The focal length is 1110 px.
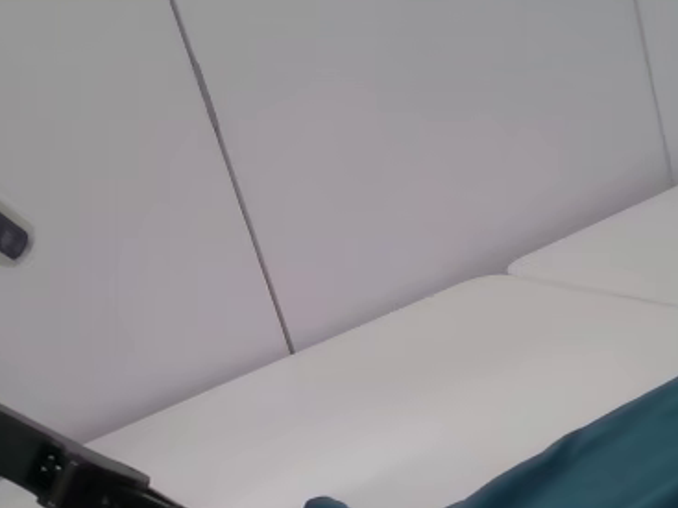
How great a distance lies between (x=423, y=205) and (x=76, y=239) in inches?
10.93

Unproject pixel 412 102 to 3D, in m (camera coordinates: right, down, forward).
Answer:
(0.059, -0.120, 0.900)

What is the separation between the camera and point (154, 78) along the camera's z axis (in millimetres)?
820

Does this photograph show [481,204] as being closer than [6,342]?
No

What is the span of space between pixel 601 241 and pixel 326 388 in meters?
0.277

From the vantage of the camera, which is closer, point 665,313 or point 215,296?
point 665,313

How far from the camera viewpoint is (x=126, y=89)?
81.3 centimetres

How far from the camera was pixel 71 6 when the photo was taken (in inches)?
31.17

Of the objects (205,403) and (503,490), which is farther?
(205,403)

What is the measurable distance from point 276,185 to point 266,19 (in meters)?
0.122

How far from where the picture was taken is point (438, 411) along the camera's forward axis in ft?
2.177

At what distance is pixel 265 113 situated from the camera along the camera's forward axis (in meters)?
0.854

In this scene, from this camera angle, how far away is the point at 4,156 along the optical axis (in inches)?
30.92

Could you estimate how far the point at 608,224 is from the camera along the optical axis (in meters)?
0.944

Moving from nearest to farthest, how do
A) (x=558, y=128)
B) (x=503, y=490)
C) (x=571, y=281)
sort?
(x=503, y=490) → (x=571, y=281) → (x=558, y=128)

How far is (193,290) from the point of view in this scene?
2.785 feet

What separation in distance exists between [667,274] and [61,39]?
0.446 m

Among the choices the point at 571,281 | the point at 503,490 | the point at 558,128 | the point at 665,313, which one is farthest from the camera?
the point at 558,128

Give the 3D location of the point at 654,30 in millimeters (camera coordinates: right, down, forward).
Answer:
(274, -193, 981)

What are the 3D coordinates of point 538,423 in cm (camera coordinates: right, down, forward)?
(10.8, 9.2, 59.9)

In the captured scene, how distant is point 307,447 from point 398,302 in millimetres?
262

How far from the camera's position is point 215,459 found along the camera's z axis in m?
0.704

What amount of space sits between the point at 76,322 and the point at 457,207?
1.048 ft
